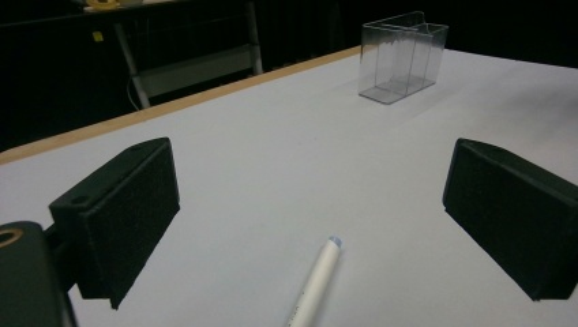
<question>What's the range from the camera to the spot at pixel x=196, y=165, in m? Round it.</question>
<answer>0.34 m</answer>
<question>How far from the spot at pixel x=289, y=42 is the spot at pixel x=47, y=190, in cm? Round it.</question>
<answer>267 cm</answer>
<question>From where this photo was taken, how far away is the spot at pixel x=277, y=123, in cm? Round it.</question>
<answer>41 cm</answer>
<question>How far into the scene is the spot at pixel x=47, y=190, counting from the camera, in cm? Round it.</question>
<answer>32 cm</answer>
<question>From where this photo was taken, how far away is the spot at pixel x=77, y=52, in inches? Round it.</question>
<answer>48 in</answer>
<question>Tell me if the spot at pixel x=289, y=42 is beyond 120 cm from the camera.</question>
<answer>yep</answer>
